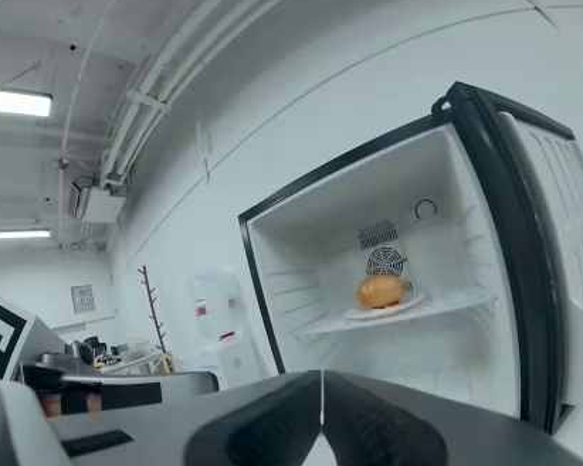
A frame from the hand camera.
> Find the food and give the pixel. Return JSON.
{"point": [382, 291]}
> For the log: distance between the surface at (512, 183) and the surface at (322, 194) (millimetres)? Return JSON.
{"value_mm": 272}
